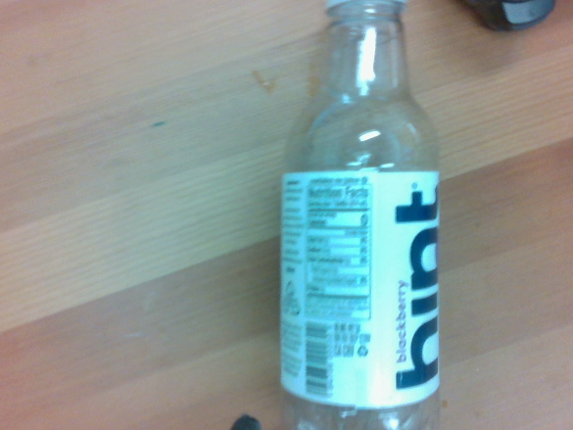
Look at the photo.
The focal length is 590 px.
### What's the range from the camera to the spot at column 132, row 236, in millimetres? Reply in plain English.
From where the picture was taken, the spot at column 132, row 236 is about 268 millimetres away.

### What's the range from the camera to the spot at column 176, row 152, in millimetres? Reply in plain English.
From where the picture was taken, the spot at column 176, row 152 is about 269 millimetres away.

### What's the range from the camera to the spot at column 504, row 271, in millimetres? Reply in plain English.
From where the picture was taken, the spot at column 504, row 271 is about 274 millimetres away.

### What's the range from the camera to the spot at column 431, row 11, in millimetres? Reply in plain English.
From where the picture was taken, the spot at column 431, row 11 is about 271 millimetres away.

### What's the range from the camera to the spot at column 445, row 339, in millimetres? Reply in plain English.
From where the picture was taken, the spot at column 445, row 339 is about 274 millimetres away.

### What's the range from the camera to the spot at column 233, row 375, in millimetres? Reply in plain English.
From where the picture was taken, the spot at column 233, row 375 is about 269 millimetres away.

